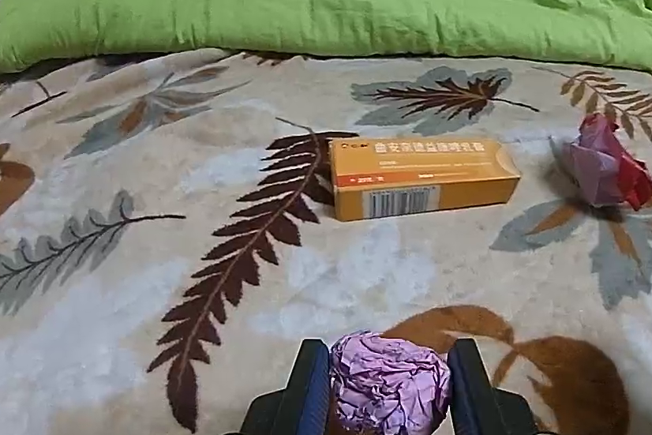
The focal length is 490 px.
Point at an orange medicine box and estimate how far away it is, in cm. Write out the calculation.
Position in the image: (422, 178)
Edges: (330, 181), (514, 164)
Size in the image = √((514 − 330)² + (181 − 164)²) = 185 px
Physical size ≈ 10.6 cm
Distance = focal length × physical size ÷ size in the image = 490 × 10.6 ÷ 185 = 28.1 cm
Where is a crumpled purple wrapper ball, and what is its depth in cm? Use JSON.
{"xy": [388, 399], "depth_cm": 10.4}
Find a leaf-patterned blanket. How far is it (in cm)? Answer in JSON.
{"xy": [76, 303], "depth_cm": 20.3}
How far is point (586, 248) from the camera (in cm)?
25.1
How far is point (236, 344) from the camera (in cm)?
19.4
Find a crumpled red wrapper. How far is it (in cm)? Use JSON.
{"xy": [608, 174], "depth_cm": 25.3}
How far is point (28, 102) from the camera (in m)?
0.399
